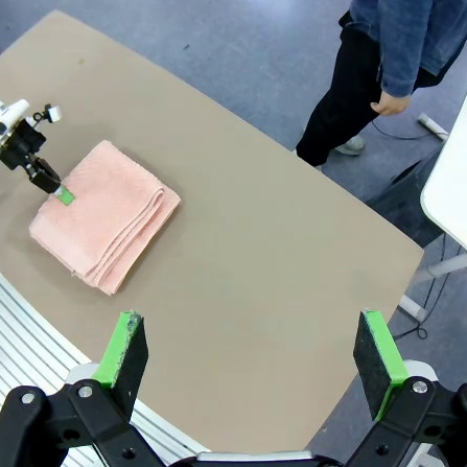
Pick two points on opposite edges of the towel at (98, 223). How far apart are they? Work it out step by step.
Real span ≈ 23.6 cm
Edge pixels: (66, 265), (141, 167)
Span in the image = sqrt((141 - 66)^2 + (265 - 167)^2) = 123 px
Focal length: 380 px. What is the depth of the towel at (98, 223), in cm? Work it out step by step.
Distance from the camera = focal length * real span / span in the image = 380 * 23.6 / 123 = 72.9 cm
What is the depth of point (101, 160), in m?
0.714
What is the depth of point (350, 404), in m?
1.548
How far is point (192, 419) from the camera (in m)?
0.648
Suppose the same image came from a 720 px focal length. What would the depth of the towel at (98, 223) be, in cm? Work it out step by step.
Distance from the camera = focal length * real span / span in the image = 720 * 23.6 / 123 = 138.1 cm
